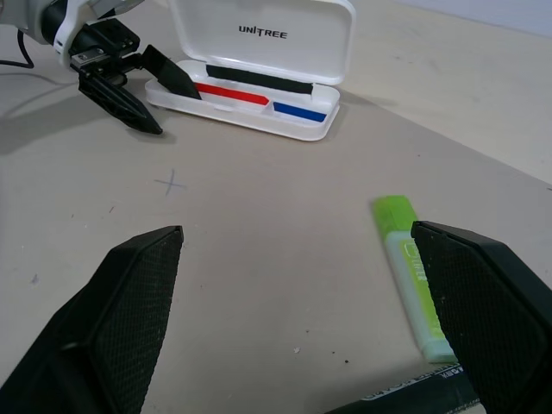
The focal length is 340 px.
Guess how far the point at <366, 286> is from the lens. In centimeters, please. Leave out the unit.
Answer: 20.5
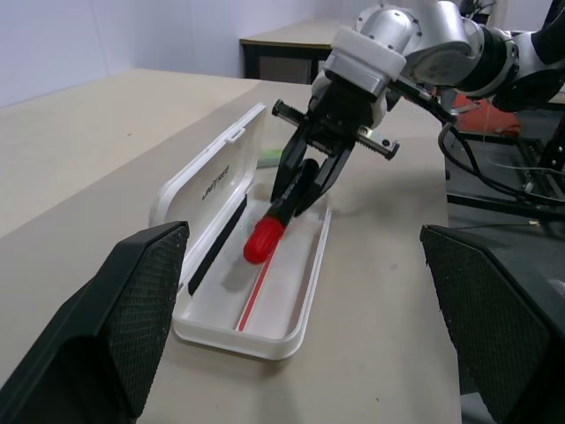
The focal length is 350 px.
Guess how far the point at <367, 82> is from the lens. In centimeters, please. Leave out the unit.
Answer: 23.4
